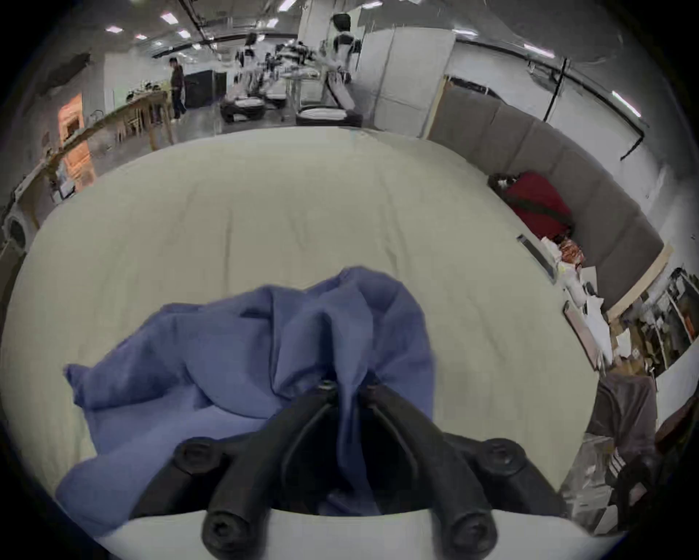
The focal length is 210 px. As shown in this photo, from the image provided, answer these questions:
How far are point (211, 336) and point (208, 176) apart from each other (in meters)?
0.36

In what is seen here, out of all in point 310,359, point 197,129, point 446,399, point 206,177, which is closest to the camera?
point 310,359

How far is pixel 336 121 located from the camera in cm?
171.5

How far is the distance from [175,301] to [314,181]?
28.8 cm

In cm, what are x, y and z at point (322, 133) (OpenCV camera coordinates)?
(-9.4, -50.4, 59.2)

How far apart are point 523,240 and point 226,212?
0.61 meters

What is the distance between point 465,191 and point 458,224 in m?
0.22

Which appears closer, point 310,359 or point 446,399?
point 310,359

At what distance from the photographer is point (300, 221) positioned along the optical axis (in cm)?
25.9

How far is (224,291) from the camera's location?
0.18 m

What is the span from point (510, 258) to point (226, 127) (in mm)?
3583

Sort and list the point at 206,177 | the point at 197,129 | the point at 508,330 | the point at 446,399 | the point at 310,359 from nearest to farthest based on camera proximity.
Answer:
the point at 310,359, the point at 446,399, the point at 508,330, the point at 206,177, the point at 197,129

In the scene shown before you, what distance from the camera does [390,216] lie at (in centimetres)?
30.4

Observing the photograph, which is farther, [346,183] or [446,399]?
[346,183]

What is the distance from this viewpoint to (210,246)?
0.21m

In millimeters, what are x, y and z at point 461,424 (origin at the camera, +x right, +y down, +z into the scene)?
(98, 126, 136)

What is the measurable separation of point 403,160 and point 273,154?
350 millimetres

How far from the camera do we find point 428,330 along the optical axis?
19.1cm

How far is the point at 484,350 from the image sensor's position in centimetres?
18.6

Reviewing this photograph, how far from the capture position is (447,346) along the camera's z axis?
184 millimetres

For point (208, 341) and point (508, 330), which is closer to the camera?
point (208, 341)

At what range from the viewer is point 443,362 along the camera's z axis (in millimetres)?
172

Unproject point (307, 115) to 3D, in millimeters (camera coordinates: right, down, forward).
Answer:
(-434, -1694, 1653)
